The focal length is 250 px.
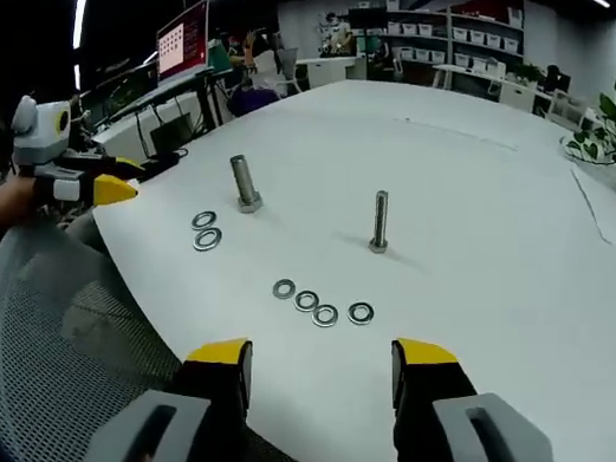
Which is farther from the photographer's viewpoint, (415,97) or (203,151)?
(415,97)

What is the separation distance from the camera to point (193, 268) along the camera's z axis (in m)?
0.242

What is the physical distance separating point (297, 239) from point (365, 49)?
4.284 meters

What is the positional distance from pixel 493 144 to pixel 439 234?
0.346 meters

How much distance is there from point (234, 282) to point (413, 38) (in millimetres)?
5849

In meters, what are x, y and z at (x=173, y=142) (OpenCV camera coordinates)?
(-1.192, -0.784, 1.874)

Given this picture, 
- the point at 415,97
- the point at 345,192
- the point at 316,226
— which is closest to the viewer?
the point at 316,226

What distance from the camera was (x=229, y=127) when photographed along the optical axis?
63.7cm

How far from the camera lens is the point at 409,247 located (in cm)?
22.5

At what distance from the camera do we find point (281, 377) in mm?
152

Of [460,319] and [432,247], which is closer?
[460,319]

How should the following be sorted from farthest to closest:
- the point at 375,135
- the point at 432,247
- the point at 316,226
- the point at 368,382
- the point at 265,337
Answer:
the point at 375,135, the point at 316,226, the point at 432,247, the point at 265,337, the point at 368,382

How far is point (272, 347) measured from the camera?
17.0 centimetres

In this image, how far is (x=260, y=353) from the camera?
0.167 m

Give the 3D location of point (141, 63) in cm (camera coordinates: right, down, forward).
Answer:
(-322.3, -323.1, 315.4)

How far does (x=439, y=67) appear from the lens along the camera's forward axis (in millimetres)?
2196

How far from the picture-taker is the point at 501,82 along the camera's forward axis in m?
1.717

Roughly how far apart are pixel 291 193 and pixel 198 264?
14.8 cm

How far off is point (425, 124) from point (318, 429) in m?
0.569

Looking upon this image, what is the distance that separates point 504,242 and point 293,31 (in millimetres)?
6057

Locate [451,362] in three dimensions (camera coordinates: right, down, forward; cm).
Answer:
(5.8, 5.3, 7.9)

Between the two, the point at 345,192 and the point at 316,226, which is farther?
the point at 345,192

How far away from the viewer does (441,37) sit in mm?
3302
